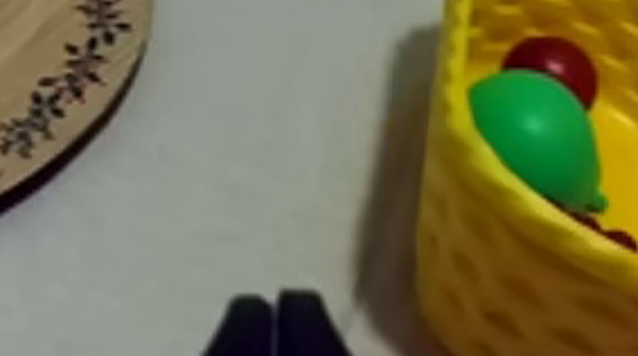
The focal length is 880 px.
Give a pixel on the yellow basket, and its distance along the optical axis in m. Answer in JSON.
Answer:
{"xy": [587, 341], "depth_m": 0.272}

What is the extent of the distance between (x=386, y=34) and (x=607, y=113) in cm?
12.3

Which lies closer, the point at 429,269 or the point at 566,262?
the point at 566,262

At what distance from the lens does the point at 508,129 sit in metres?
0.34

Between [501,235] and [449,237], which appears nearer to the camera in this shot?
[501,235]

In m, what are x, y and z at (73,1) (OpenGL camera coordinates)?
(-0.111, 0.079, -0.379)

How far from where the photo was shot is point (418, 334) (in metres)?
0.33

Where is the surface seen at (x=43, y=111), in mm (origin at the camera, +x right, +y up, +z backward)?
(-108, 26, -333)

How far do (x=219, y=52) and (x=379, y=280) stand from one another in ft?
0.43

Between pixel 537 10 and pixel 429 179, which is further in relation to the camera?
pixel 537 10

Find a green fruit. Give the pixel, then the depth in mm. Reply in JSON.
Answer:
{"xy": [533, 136], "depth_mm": 337}

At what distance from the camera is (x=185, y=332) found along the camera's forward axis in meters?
0.30

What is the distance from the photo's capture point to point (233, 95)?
0.38 meters

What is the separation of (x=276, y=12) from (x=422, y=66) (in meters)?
0.08

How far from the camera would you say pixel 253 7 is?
424 mm

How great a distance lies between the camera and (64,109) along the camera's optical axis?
1.099 ft

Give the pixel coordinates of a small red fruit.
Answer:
[553, 59]

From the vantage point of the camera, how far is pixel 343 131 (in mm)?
385

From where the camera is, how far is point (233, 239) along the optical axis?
332 millimetres

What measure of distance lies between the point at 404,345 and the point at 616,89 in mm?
201
